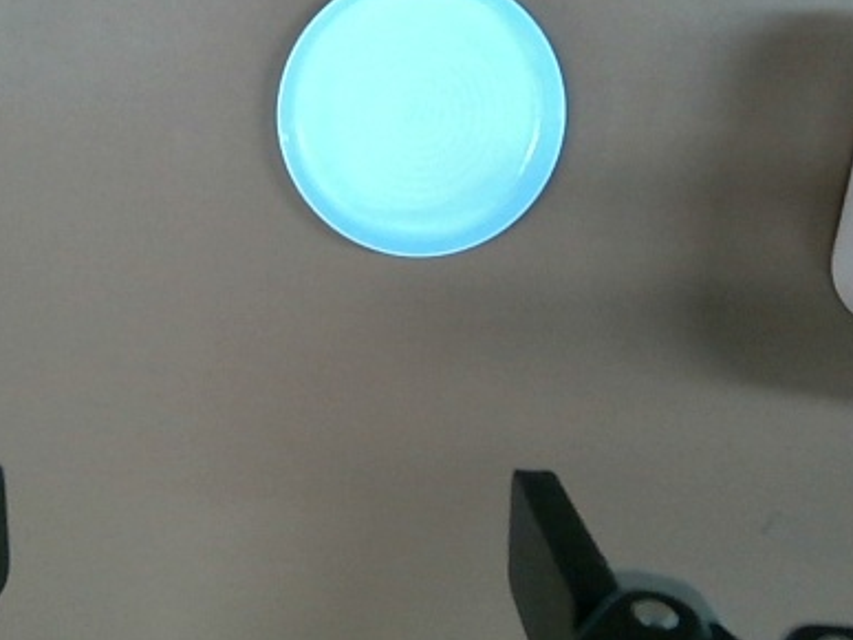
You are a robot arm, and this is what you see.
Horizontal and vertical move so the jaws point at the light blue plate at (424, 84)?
Right: 0.084 m, up: 0.099 m.
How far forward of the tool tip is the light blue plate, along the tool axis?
About 0.409 m.
